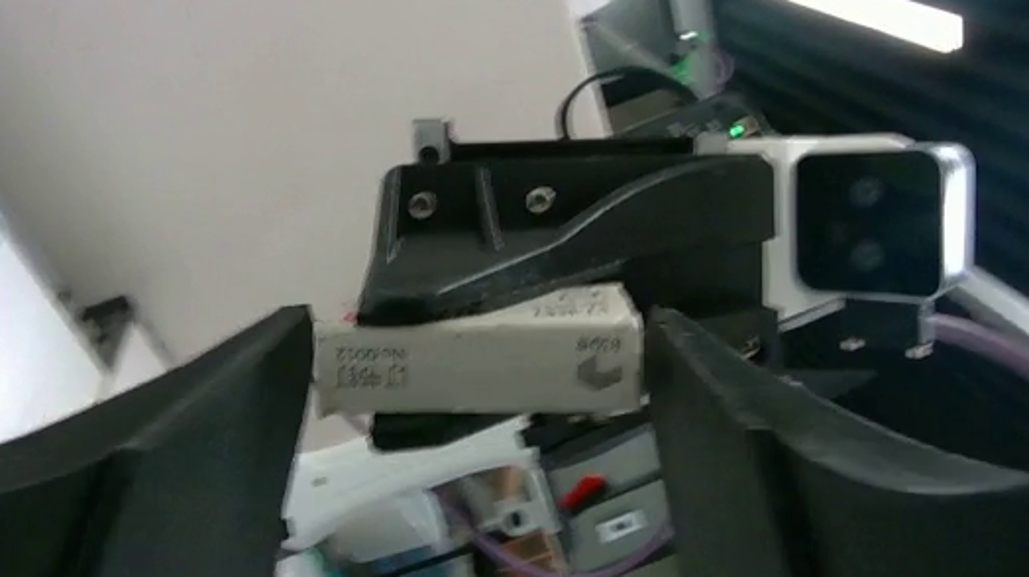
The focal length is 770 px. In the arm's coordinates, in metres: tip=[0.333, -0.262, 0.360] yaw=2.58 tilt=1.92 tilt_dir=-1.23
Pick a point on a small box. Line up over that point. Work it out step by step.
Small box: at (562, 352)
Spot straight below the gripper: (471, 322)
Error right in the image ≈ 0.010 m
Error up in the image ≈ -0.018 m
Image right, in the arm's axes = (cos(yaw), sin(yaw)) = (cos(2.58), sin(2.58)) = (-0.846, 0.533)
Image up, in the arm's axes = (-sin(yaw), cos(yaw)) = (-0.533, -0.846)
Move = error right × image right + error up × image up = 0.010 × (-0.846, 0.533) + (-0.018) × (-0.533, -0.846) = (0.001, 0.021) m
New position = tip + move = (0.333, -0.262) + (0.001, 0.021) = (0.334, -0.241) m
Distance to move = √(0.001² + 0.021²) = 0.021 m
Lined up before moving (within 0.02 m)? 0.021 ≥ 0.02, so no
